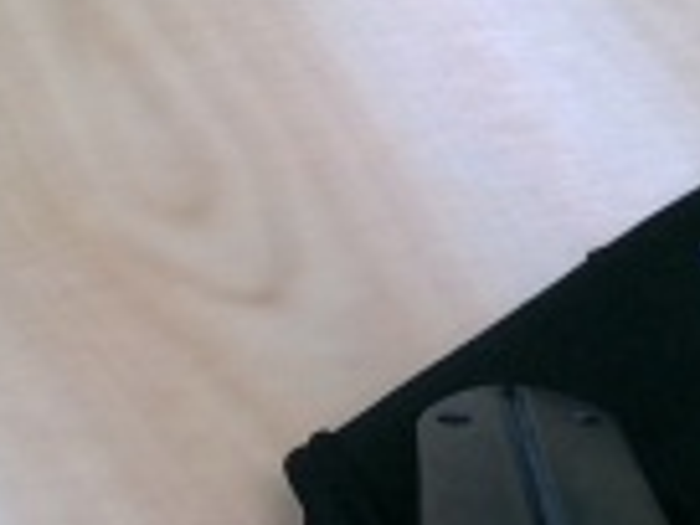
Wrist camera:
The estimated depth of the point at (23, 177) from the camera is 0.132 metres.
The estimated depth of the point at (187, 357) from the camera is 0.122 metres.
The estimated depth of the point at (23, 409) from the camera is 0.120 metres.
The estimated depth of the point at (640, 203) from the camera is 0.127 metres.
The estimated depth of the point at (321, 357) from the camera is 0.121 metres.
